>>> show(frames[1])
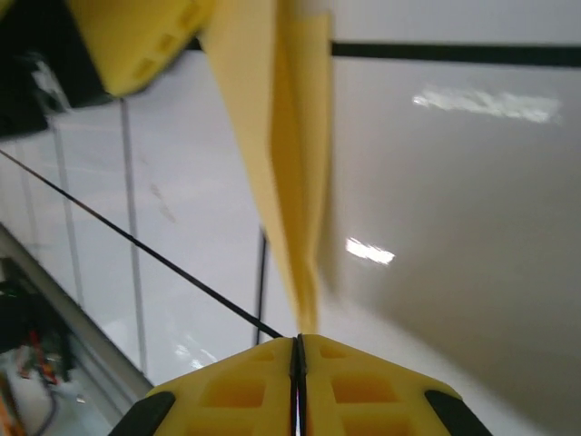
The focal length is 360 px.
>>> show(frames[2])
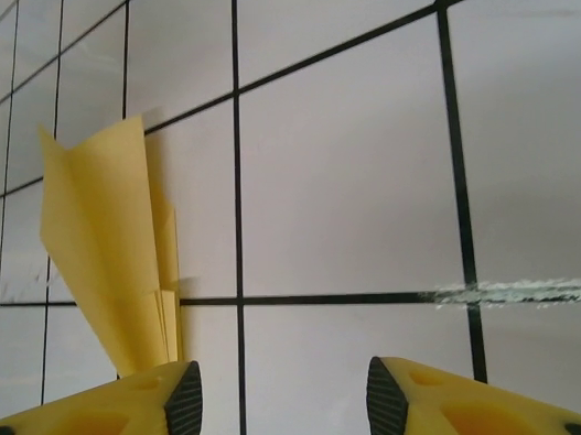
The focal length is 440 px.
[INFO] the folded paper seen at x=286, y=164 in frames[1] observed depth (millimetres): 109
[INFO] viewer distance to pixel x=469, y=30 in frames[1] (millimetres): 74
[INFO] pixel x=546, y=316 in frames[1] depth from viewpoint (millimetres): 77
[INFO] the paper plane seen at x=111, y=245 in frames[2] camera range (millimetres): 246
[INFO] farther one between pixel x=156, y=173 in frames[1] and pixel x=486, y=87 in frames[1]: pixel x=156, y=173 in frames[1]
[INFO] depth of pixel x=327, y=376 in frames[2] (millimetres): 164
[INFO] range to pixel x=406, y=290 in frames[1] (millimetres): 97
